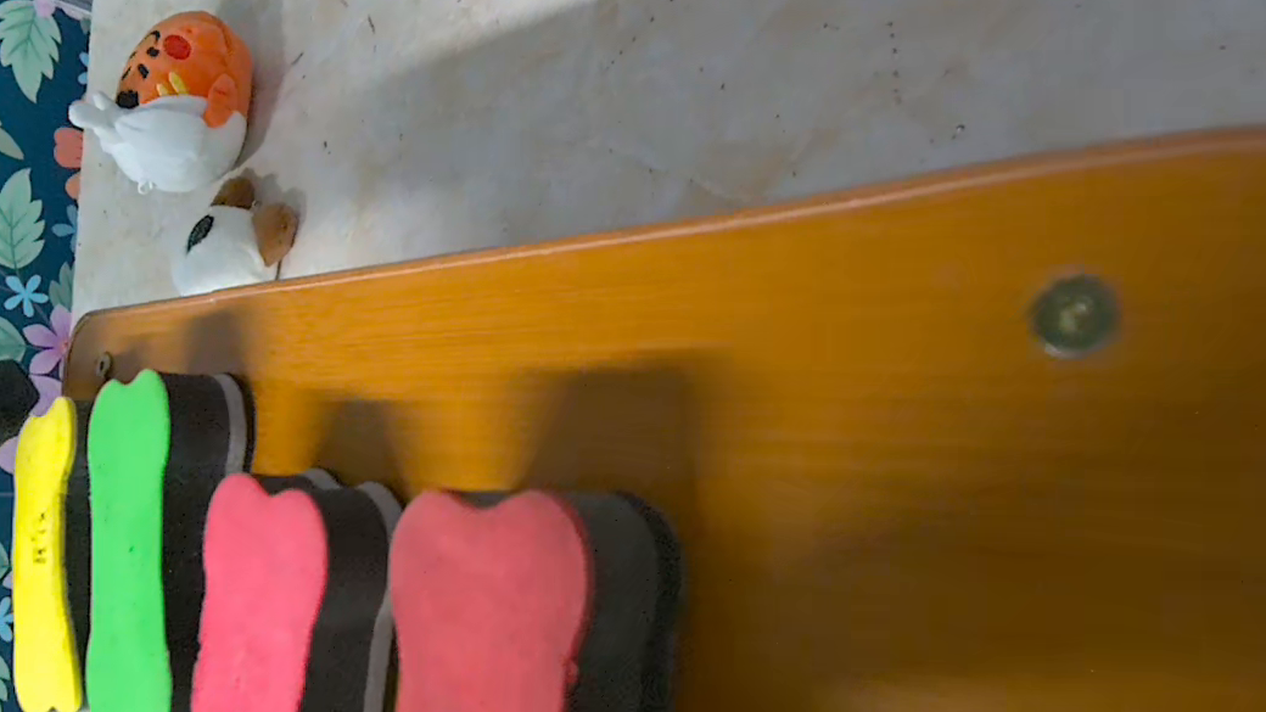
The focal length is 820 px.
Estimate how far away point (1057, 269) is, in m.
0.082
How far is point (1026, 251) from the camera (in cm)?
8.4
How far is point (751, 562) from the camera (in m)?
0.100
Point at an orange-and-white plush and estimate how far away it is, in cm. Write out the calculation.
Position in the image: (172, 124)
Endpoints: (120, 167), (246, 45)
Span in the image = sqrt((246 - 120)^2 + (167 - 45)^2) = 175 px
Real span: about 9.3 cm
Distance = focal length * real span / span in the image = 820 * 9.3 / 175 = 43.6 cm
